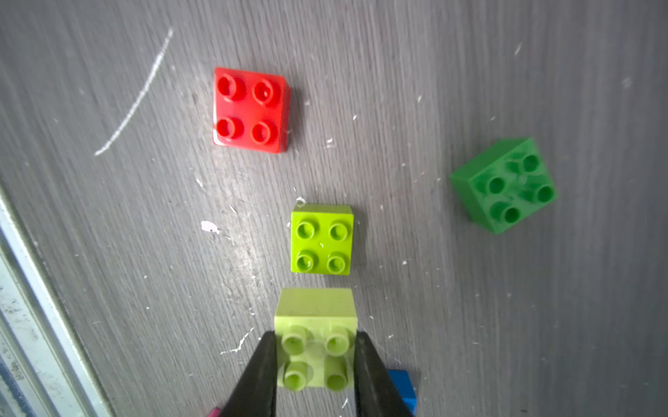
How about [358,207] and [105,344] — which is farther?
[105,344]

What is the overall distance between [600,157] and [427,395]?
6.62 inches

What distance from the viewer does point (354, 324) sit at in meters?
0.09

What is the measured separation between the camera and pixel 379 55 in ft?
0.38

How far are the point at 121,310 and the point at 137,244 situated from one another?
4.9 centimetres

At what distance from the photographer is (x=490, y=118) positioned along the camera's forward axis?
0.393 feet

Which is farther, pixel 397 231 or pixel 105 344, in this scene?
pixel 105 344

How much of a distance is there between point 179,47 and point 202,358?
0.18 m

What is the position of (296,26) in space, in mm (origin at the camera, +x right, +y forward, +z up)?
(-14, 114, 83)

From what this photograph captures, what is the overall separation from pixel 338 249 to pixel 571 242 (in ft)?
0.44

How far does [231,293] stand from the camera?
0.492ft

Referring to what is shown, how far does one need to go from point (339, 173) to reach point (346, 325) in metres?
0.07

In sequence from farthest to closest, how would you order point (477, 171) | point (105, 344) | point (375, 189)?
point (105, 344), point (375, 189), point (477, 171)

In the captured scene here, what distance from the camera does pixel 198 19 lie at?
0.12 m

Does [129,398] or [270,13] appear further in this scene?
[129,398]

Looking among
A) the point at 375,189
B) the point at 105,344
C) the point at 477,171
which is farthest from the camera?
the point at 105,344

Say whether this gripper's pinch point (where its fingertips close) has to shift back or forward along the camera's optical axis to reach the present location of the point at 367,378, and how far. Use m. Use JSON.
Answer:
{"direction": "back", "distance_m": 0.025}

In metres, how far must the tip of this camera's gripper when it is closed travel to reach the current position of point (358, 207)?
0.07

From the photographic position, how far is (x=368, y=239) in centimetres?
13.8

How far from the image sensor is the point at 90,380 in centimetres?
17.1

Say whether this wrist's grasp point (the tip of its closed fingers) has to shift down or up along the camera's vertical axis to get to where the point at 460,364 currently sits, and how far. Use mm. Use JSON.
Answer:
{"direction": "down", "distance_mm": 45}

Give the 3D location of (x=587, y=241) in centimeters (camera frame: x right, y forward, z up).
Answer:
(14.9, 13.2, -1.7)

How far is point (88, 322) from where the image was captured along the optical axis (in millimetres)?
160

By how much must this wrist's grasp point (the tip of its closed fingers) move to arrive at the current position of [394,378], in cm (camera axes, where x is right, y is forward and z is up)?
(4.5, 5.8, -5.2)

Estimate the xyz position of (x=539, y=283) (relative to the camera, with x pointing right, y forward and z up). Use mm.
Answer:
(129, 139, -41)

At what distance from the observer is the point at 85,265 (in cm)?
14.9

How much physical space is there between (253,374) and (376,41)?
0.14 meters
